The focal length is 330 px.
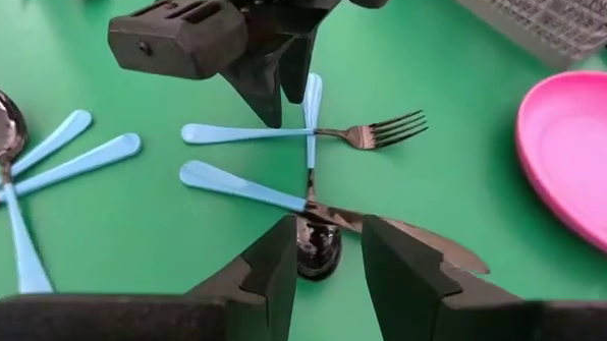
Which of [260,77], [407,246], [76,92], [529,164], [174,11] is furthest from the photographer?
[76,92]

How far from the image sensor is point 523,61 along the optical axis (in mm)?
360

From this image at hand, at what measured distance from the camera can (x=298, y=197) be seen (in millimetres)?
252

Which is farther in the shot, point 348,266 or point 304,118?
point 304,118

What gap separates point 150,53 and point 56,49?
0.27 meters

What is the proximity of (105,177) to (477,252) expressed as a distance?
283 mm

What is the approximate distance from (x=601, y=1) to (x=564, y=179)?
0.17 metres

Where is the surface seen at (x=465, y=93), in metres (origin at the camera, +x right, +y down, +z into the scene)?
(0.160, -0.076, 0.326)

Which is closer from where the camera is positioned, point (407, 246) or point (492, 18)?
point (407, 246)

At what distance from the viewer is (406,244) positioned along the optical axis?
8.3 cm

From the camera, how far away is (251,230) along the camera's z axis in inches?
9.31

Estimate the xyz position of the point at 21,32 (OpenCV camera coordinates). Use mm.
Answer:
(-284, -139, 325)

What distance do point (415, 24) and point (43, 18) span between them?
402 millimetres

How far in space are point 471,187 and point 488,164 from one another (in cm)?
3.2

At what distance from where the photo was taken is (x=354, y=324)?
8.26 inches

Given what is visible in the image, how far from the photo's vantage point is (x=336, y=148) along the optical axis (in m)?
0.28

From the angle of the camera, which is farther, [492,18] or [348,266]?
[492,18]

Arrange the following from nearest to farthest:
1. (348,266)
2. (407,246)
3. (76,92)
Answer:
(407,246) < (348,266) < (76,92)

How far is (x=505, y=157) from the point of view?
28.8 centimetres

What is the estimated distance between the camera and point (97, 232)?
22.7 cm

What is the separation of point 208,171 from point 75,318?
0.23 metres

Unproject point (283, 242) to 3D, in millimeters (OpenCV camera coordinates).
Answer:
(-5, 18, 83)

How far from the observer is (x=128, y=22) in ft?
0.43
